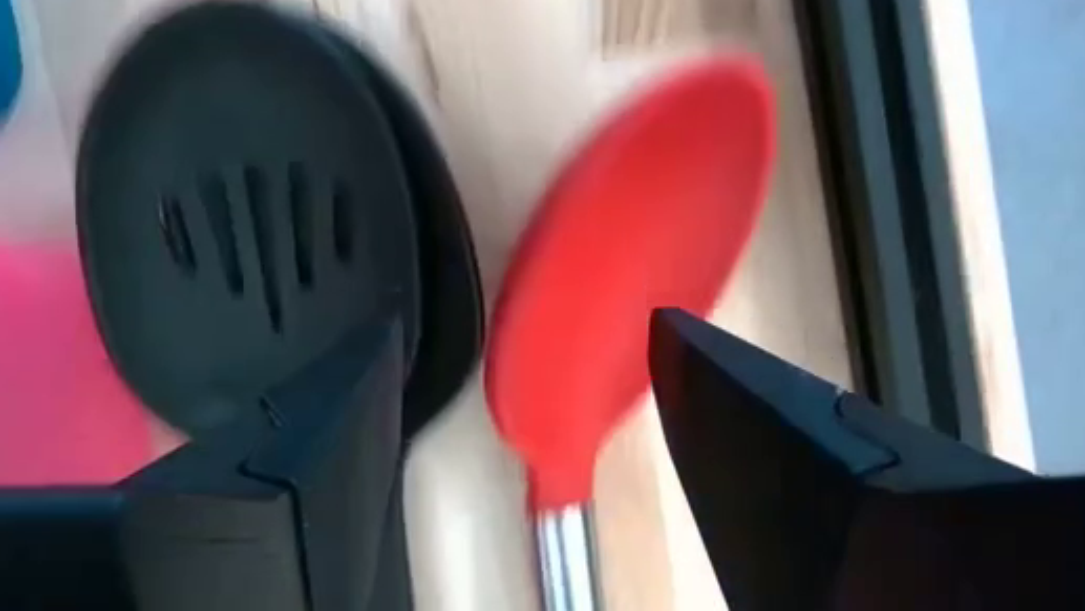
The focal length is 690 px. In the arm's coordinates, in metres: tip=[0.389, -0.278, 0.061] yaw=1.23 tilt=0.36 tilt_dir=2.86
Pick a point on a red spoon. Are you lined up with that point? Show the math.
Red spoon: pixel (634, 236)
Where the gripper would land: (531, 321)
Gap right in the picture ≈ 0.021 m
Gap up in the picture ≈ 0.017 m
Picture right, in the arm's axes = (cos(yaw), sin(yaw)) = (cos(1.23), sin(1.23)) = (0.334, 0.942)
Picture up, in the arm's axes = (-sin(yaw), cos(yaw)) = (-0.942, 0.334)
Move = gap right * picture right + gap up * picture up = 0.021 * (0.334, 0.942) + 0.017 * (-0.942, 0.334) = (-0.009, 0.025) m
Goal = tip + move = (0.389, -0.278) + (-0.009, 0.025) = (0.380, -0.253) m
Length of the move = sqrt((-0.009)^2 + 0.025^2) = 0.027 m
Lined up (within 0.02 m)? 0.027 >= 0.02, so no
